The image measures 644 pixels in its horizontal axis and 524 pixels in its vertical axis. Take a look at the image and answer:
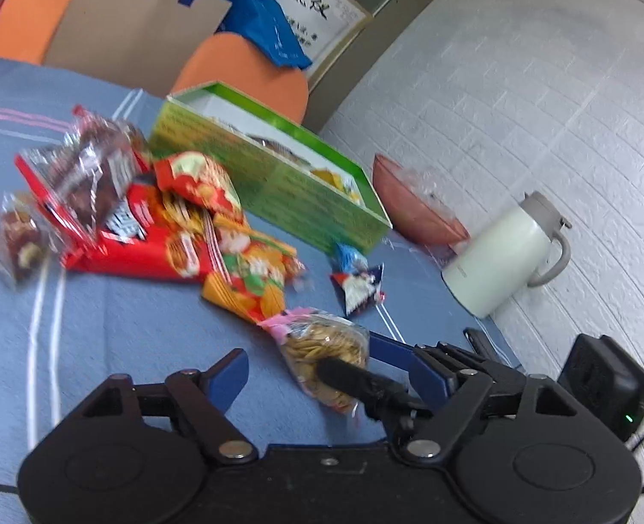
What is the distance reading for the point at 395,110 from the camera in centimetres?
88.7

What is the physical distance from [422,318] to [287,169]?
0.786 feet

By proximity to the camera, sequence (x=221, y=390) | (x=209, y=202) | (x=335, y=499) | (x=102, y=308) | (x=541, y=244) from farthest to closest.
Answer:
(x=541, y=244)
(x=209, y=202)
(x=102, y=308)
(x=221, y=390)
(x=335, y=499)

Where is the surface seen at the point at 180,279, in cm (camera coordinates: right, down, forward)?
(-9.2, 1.0, 19.3)

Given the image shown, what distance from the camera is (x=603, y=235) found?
423mm

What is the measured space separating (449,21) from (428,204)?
76.0cm

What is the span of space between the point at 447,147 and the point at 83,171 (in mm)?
783

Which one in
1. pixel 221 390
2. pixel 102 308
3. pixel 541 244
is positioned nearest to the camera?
pixel 221 390

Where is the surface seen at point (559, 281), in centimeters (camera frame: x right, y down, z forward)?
(45.1, 3.0, 48.3)

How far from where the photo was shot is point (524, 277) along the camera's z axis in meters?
0.48

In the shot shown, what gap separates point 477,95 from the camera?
26.58 inches

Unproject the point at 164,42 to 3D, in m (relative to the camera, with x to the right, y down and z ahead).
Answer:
(-0.376, -0.527, 0.555)

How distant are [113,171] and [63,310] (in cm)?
7.9

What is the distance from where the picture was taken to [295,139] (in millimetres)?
456

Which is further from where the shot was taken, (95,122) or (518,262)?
(518,262)

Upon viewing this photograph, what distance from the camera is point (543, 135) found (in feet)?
1.76

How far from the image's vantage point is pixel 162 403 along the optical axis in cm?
8.0

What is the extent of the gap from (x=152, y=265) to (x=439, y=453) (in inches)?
6.69

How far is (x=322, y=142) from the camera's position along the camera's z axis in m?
0.46

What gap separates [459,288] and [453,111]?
0.50 metres

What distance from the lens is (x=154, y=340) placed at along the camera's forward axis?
151mm

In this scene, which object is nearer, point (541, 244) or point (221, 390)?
point (221, 390)

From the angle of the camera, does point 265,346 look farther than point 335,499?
Yes
